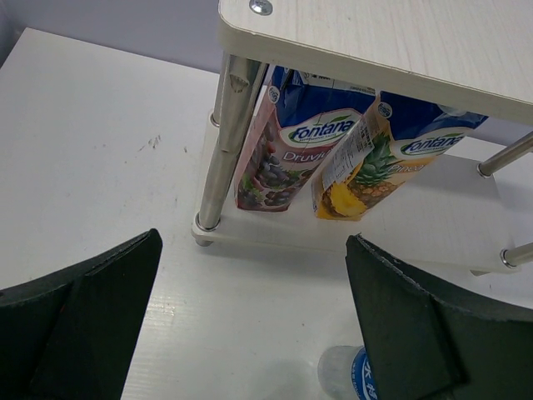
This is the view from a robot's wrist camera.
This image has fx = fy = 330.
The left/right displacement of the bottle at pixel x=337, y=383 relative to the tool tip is 100 mm right.
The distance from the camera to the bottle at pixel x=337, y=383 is 421 mm.
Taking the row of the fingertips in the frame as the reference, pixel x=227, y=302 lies below it.
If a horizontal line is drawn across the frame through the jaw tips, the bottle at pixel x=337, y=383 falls below it.
